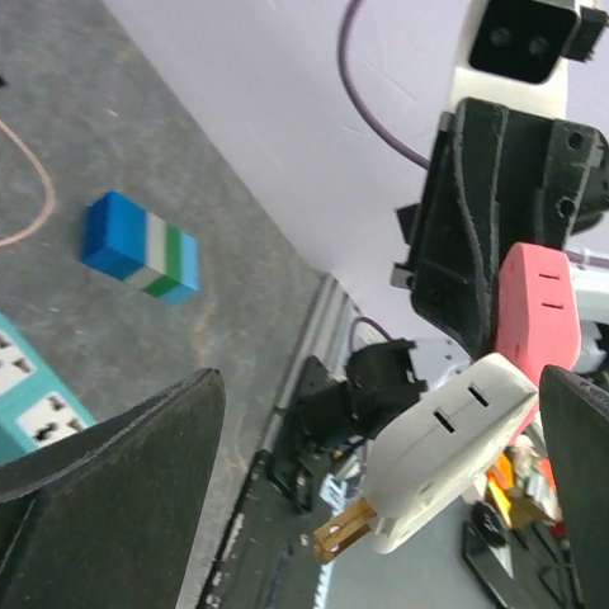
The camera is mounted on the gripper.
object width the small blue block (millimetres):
67
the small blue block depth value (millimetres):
474
